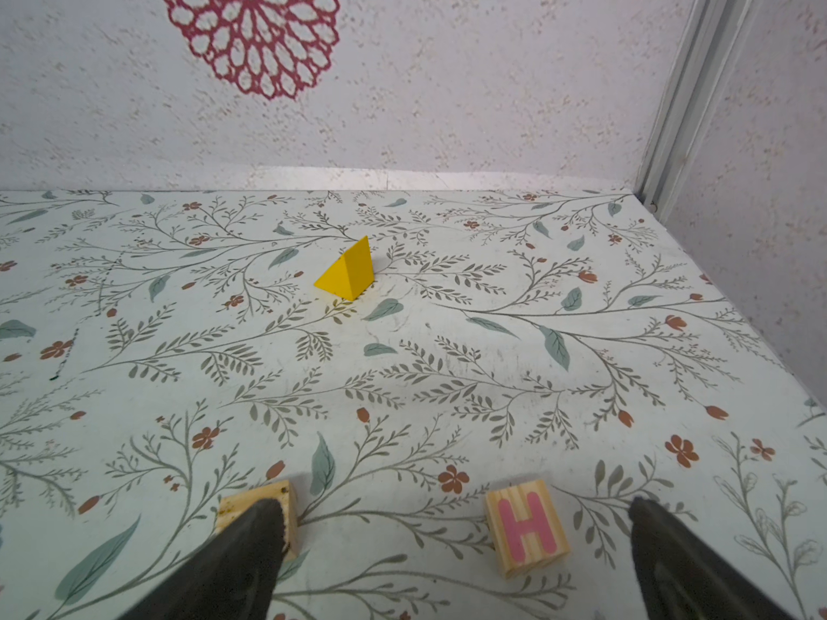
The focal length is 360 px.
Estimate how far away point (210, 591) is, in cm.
6.8
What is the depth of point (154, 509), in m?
0.173
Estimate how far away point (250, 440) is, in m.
0.198
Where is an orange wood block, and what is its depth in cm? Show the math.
Position in the image: (528, 535)
Edges: (492, 537), (557, 516)
Span in the image = √((557 - 492)² + (537 - 516)²) = 68 px
Physical span ≈ 3.1 cm
Depth = focal length × physical span / span in the image = 360 × 3.1 / 68 = 16.4 cm
